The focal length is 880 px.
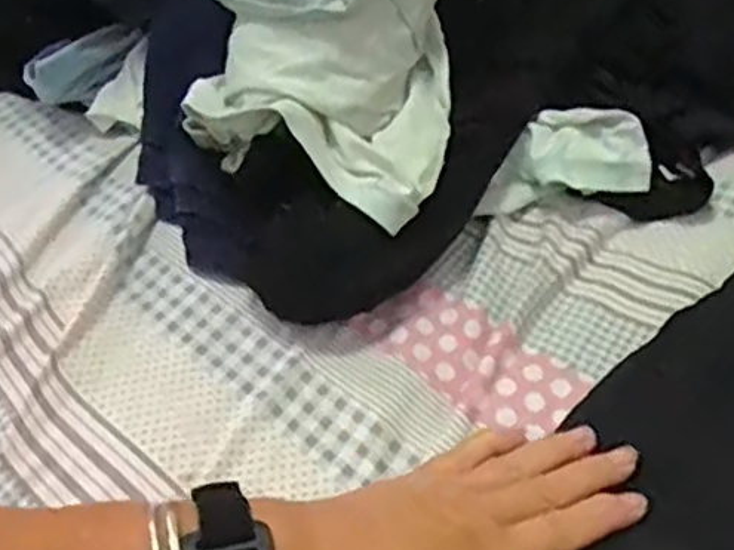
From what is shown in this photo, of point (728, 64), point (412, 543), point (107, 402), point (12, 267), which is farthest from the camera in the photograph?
point (728, 64)

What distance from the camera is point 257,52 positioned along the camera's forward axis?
486 millimetres

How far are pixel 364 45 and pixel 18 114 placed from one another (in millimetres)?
320

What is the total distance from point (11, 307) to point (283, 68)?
8.12 inches

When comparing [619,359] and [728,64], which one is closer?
[619,359]

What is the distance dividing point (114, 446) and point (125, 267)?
0.401 feet

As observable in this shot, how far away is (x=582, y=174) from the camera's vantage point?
536mm

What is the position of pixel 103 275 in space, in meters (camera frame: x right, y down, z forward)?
(-0.155, 0.000, 0.505)

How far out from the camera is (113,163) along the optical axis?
588mm

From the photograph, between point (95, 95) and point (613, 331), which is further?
point (95, 95)

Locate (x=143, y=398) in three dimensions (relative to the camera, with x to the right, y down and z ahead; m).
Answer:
(-0.116, 0.064, 0.449)

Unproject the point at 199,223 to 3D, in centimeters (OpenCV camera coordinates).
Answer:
(-10.2, -3.1, 52.5)

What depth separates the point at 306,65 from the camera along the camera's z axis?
1.572 feet

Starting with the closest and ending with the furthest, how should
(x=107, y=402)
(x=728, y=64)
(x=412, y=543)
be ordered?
(x=412, y=543), (x=107, y=402), (x=728, y=64)

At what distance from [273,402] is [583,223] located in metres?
0.22

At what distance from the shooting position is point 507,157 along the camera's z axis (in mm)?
541

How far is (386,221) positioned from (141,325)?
0.491ft

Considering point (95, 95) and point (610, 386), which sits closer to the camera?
point (610, 386)

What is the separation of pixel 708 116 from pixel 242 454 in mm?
377

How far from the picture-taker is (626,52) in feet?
1.95

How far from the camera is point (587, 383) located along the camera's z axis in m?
0.46

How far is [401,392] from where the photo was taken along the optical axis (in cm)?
45.8

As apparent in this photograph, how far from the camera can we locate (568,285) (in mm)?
509
